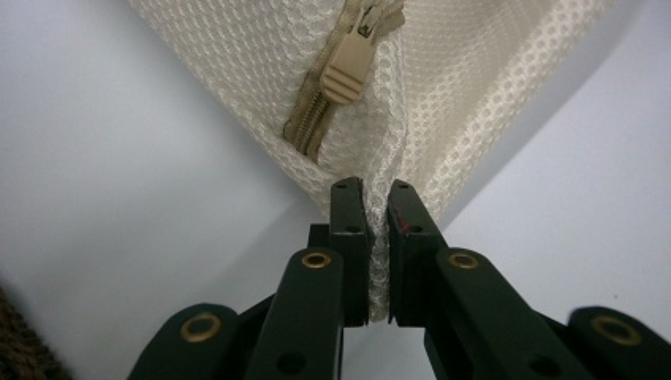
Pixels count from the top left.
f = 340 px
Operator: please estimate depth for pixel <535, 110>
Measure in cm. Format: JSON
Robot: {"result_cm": 15.0}
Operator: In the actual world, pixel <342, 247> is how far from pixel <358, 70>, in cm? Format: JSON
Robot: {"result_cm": 4.7}
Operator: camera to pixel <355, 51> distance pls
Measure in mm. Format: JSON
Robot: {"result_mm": 88}
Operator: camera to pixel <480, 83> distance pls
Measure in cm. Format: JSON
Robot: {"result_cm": 13.7}
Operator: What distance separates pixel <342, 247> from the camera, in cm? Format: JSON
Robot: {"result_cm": 7.5}
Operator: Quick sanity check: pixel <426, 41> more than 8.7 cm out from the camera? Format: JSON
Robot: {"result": true}
